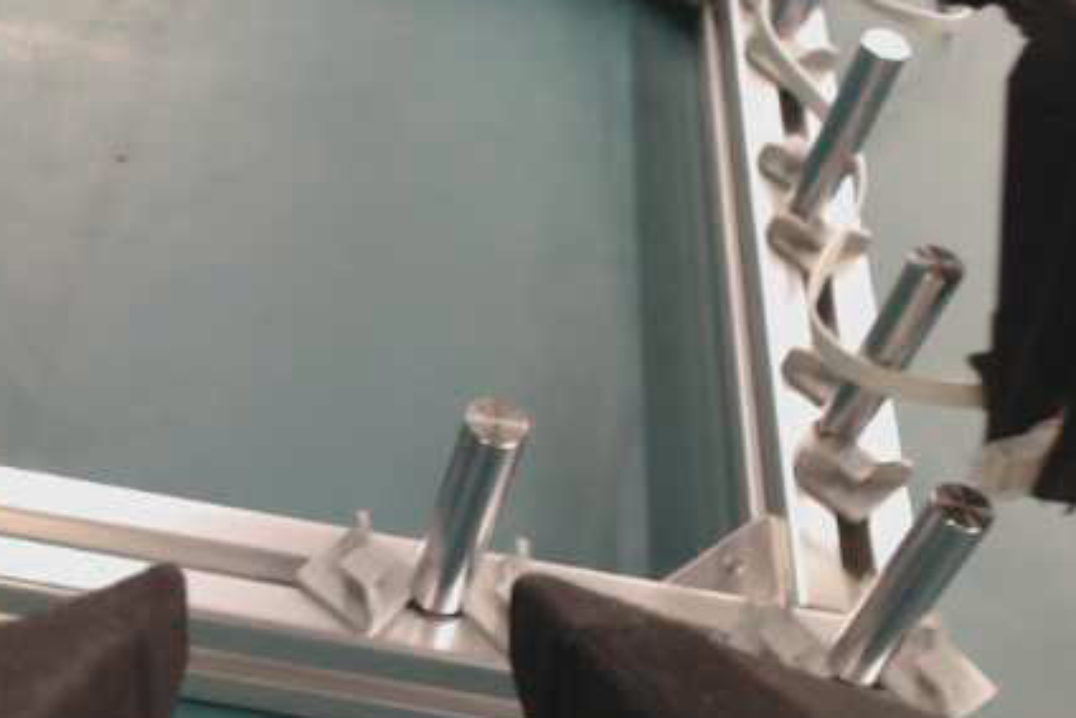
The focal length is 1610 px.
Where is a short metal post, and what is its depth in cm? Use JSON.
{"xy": [493, 435], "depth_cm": 29.2}
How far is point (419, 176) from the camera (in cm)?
47.1
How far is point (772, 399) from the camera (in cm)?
39.1
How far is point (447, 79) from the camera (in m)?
0.505
